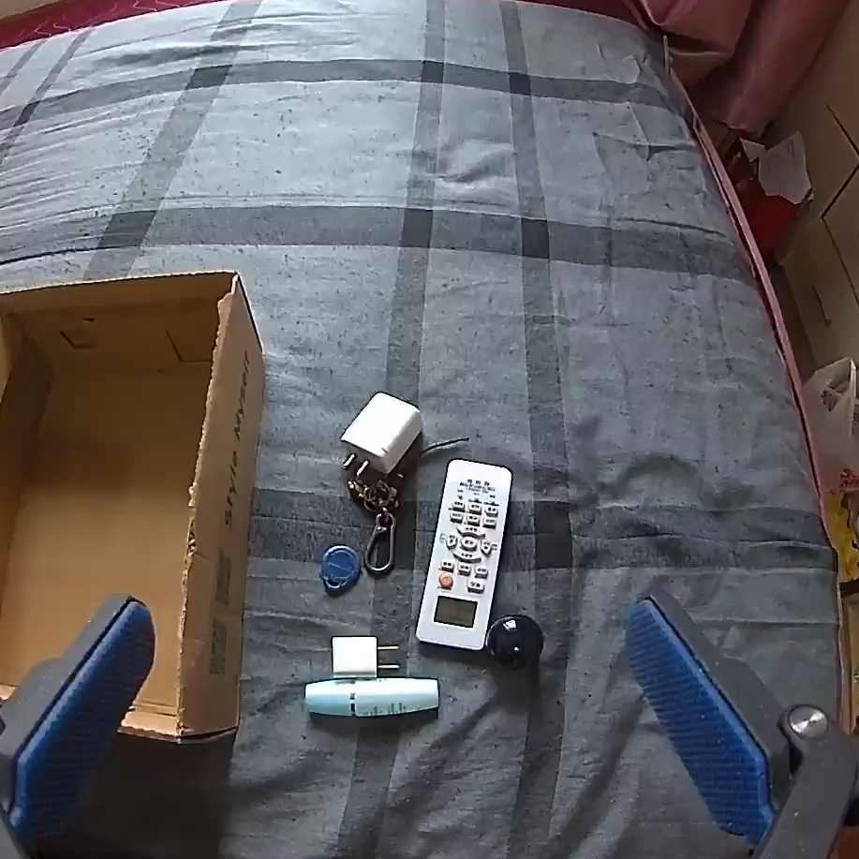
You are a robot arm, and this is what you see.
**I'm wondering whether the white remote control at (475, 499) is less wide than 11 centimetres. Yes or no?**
yes

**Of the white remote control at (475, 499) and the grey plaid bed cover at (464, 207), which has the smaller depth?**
the white remote control

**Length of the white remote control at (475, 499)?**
It measures roughly 133 millimetres.

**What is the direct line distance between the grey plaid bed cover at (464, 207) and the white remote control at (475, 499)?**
About 312 millimetres, straight-line.

